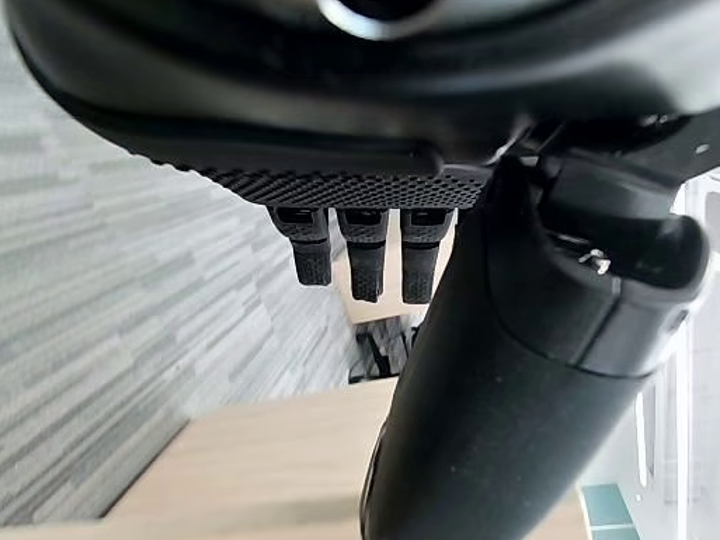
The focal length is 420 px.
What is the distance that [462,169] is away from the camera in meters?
0.070

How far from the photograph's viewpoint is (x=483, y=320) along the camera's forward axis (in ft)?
0.197

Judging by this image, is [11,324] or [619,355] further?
[11,324]

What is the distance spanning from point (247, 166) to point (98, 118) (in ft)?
0.062

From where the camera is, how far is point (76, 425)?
85.1 cm

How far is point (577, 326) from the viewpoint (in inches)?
2.12

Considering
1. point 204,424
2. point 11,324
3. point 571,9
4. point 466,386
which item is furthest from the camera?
point 204,424

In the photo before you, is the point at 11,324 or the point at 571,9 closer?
the point at 571,9

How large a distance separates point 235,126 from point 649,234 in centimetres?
5.9

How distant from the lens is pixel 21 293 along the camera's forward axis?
2.653 ft

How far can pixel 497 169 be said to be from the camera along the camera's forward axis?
0.061 metres

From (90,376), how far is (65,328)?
104 mm

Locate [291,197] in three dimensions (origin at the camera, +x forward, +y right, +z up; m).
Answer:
(0.093, -0.014, 0.015)

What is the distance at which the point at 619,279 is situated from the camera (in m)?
0.053

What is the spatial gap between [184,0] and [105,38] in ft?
0.037

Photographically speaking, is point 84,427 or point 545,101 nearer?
point 545,101

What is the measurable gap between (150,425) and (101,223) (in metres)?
0.452

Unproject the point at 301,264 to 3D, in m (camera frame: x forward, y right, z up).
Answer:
(0.174, -0.023, 0.002)

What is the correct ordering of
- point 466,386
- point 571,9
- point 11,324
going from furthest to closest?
point 11,324
point 466,386
point 571,9

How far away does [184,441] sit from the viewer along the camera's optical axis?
1027mm

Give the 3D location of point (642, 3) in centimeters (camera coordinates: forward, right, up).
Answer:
(3.8, 2.6, 2.5)

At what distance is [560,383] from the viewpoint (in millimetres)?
58

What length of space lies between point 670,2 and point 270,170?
0.053m
